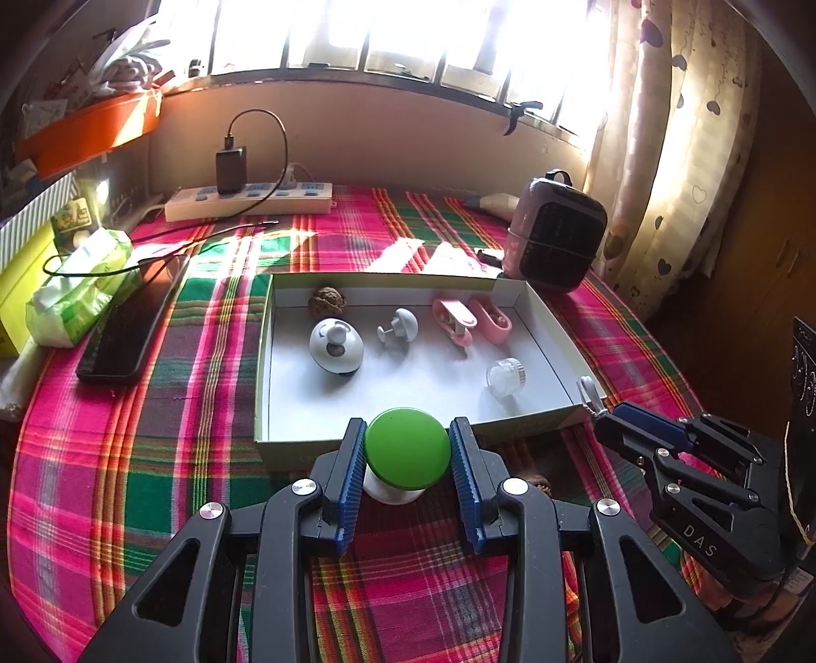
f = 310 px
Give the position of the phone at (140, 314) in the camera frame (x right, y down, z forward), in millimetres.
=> (-235, -28, 202)
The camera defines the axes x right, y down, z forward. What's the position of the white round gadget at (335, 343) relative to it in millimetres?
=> (-48, -2, 208)
